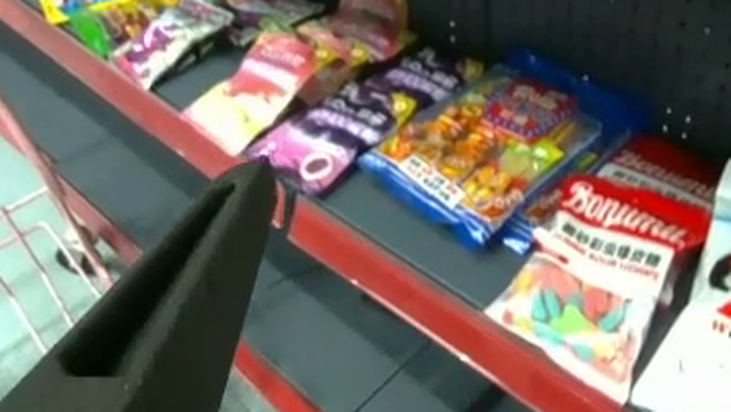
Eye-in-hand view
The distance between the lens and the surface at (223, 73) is 34.2 in.
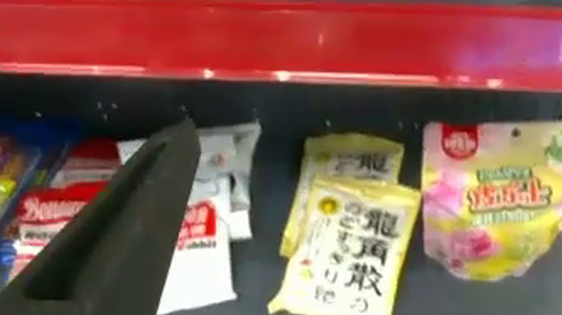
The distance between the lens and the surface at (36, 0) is 11.8 in.
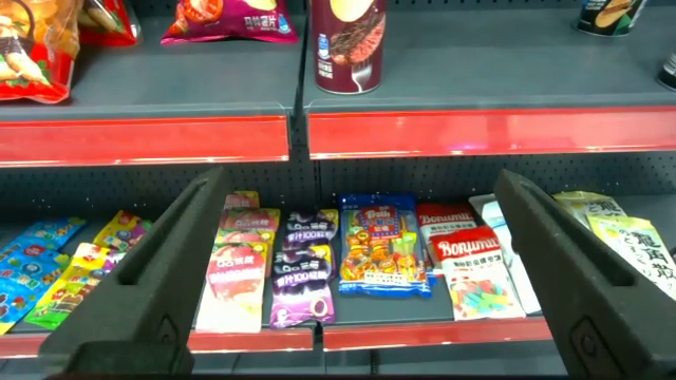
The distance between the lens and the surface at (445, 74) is 13.5 in.
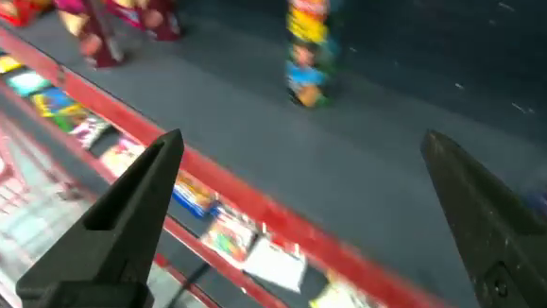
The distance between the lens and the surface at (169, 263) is 46.5 in.
